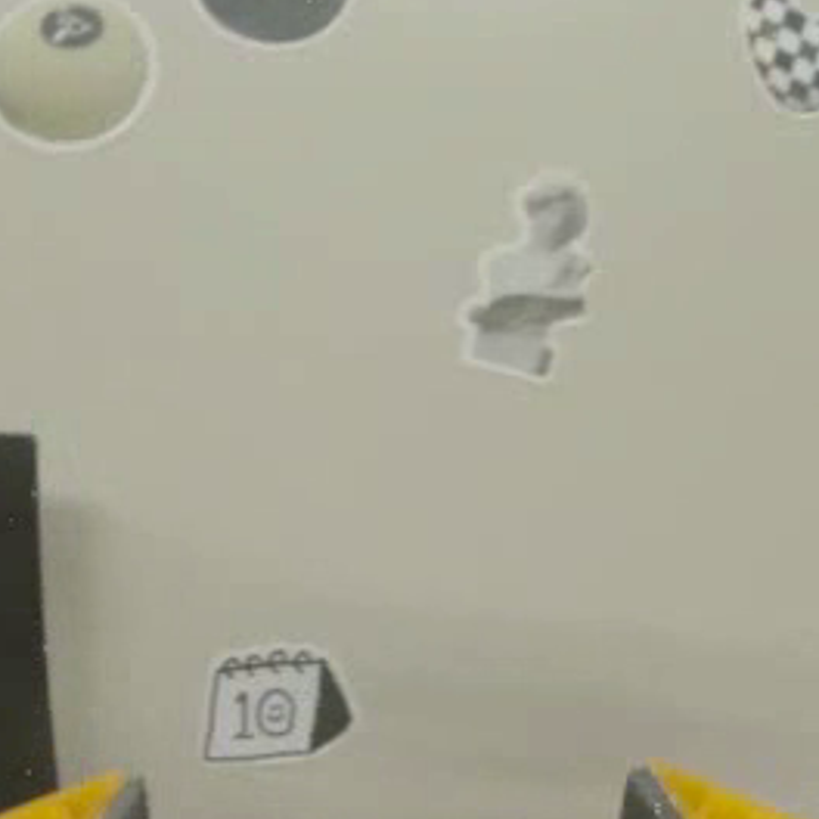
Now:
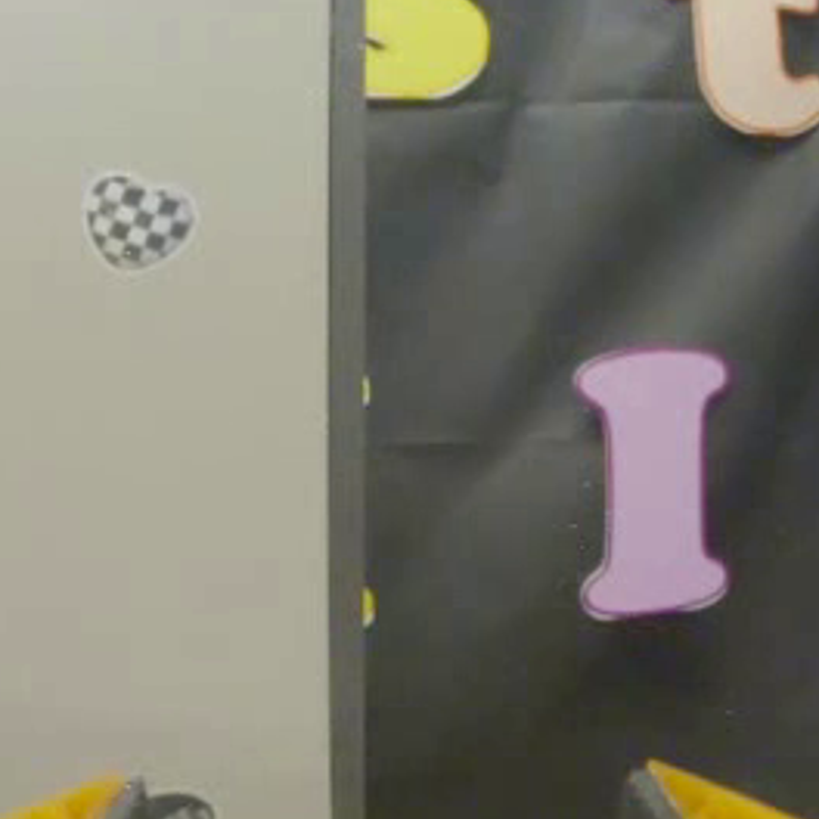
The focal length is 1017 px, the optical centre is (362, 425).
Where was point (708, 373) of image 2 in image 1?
out of view
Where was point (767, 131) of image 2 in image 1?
out of view
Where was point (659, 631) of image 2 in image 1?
out of view
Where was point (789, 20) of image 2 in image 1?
out of view
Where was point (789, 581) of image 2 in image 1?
out of view
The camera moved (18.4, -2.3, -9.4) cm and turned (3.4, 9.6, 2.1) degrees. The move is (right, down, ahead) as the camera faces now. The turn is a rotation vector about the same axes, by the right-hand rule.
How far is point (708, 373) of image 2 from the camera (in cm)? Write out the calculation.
In image 1: out of view, so can't triangulate
Depth by eye ≈ 98.7 cm
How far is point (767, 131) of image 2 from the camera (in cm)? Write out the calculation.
In image 1: out of view, so can't triangulate
Depth by eye ≈ 98.9 cm
